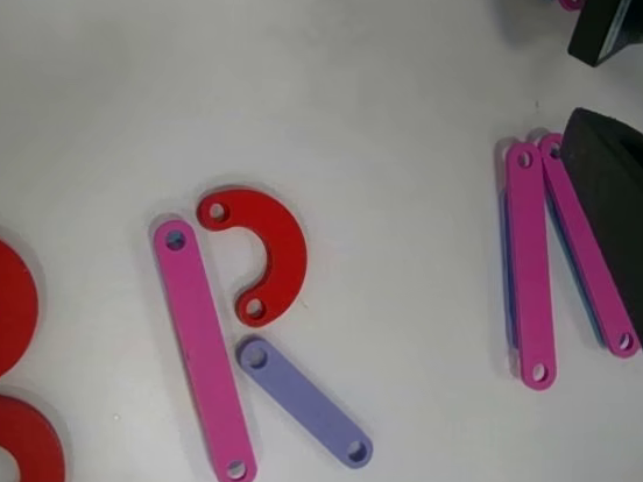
> Find the depth of pixel <121, 459>.
About 14.0 inches.
> Find the depth of pixel <299, 362>.
About 15.2 inches.
> Find the depth of pixel <580, 96>.
About 17.3 inches.
> Find the depth of pixel <606, 339>.
About 17.5 inches.
> Find the depth of pixel <14, 197>.
About 13.1 inches.
> Find the depth of pixel <146, 225>.
About 14.0 inches.
